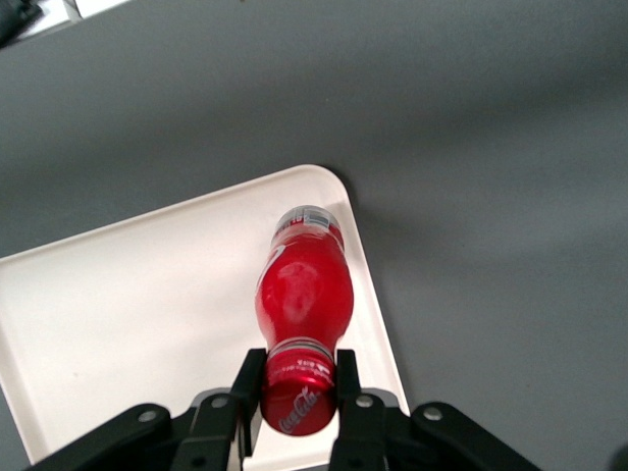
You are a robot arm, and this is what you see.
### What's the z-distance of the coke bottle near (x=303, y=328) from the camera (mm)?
161 millimeters.

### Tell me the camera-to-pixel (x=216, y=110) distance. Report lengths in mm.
336 millimeters.

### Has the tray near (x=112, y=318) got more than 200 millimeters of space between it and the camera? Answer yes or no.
Yes.

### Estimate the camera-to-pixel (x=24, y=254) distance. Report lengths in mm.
372 millimeters.

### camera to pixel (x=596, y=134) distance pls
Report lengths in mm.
308 millimeters.

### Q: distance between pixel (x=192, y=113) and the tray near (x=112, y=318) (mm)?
205 millimeters.

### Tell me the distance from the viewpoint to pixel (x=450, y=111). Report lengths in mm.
317 millimeters.

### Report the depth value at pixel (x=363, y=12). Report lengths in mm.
314 millimeters.

